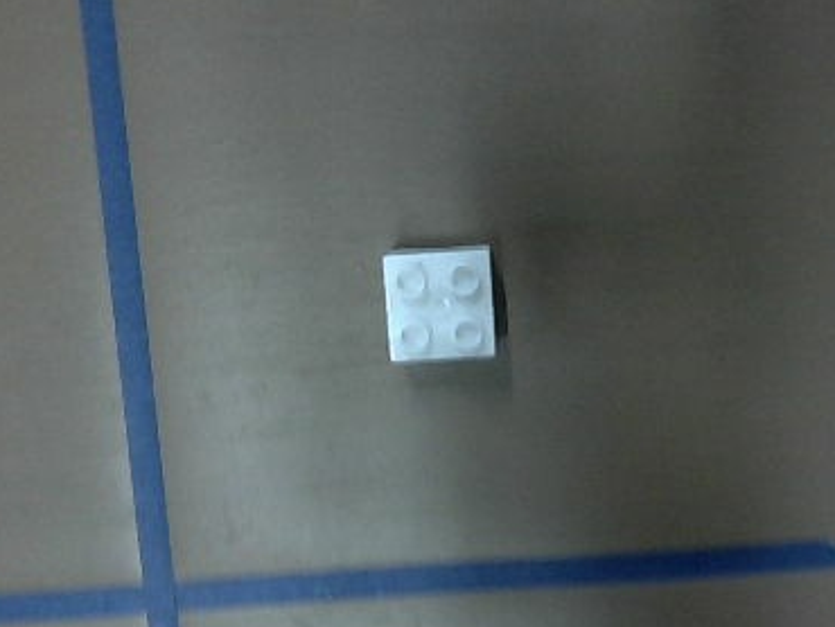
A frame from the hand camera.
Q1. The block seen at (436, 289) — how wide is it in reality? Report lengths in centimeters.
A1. roughly 3.2 centimeters

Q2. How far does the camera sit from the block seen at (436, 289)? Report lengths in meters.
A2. roughly 0.313 meters

